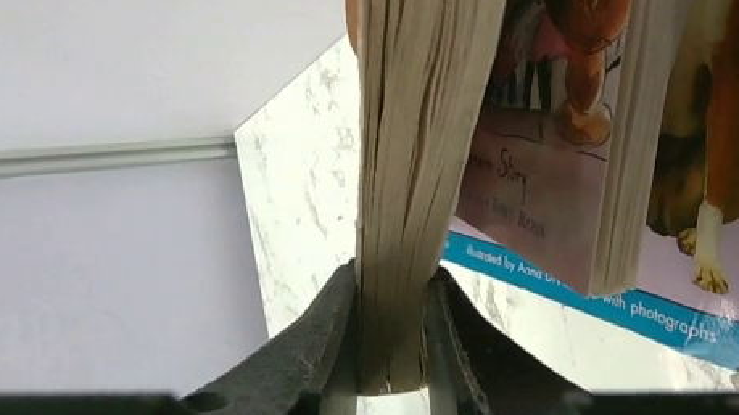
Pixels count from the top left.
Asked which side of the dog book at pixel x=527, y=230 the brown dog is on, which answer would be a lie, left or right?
left
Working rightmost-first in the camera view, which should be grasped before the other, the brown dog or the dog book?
the brown dog
